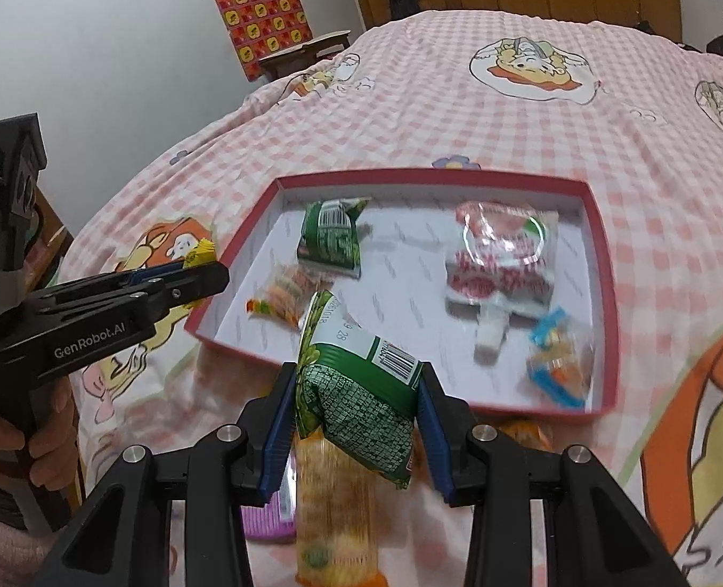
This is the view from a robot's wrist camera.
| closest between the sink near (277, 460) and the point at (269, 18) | Sink not found |
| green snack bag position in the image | (359, 393) |
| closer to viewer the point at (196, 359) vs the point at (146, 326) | The point at (146, 326) |
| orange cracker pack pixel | (335, 521) |
